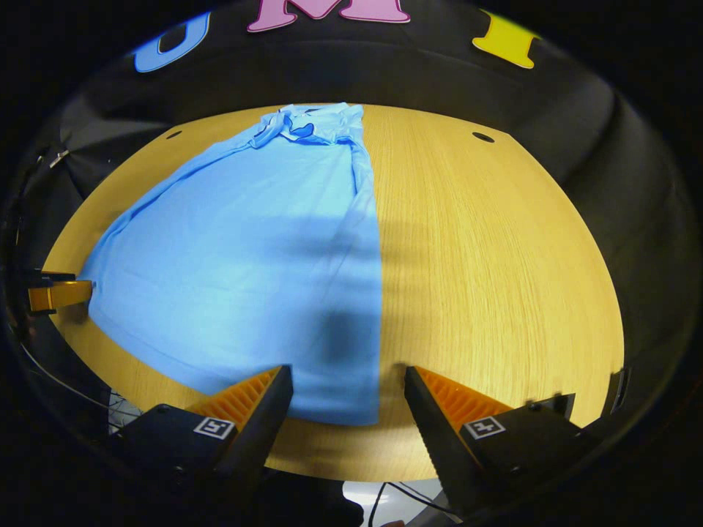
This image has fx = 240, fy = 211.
the table at (500, 271) depth ... 17.9cm
nearer the camera, the shirt at (251, 255) or point (166, 208) ... the shirt at (251, 255)
point (244, 126) depth value ... 40.0cm
